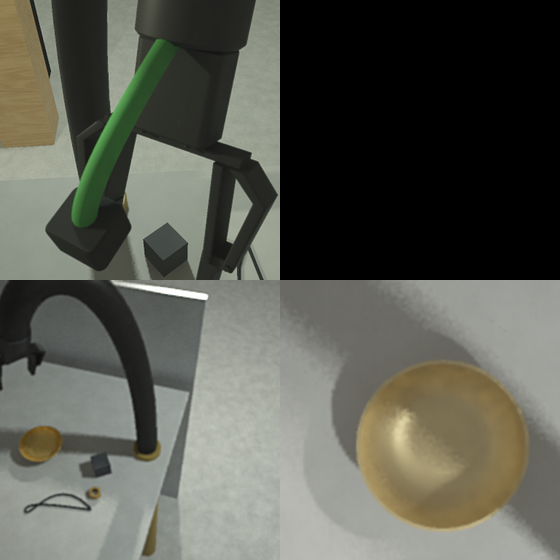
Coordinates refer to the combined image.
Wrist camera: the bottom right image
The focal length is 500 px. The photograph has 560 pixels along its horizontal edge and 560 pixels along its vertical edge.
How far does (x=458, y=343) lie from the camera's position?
0.42 m

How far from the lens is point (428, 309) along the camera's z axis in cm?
42.1

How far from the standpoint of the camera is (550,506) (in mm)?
424

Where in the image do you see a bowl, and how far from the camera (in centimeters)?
(443, 446), 42.3 centimeters

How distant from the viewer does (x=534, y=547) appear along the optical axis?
42.7 centimetres

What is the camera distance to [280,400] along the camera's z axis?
1.425ft

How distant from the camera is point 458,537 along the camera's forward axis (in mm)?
431

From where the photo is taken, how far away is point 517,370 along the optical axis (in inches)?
16.51

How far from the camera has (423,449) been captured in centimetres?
42.5
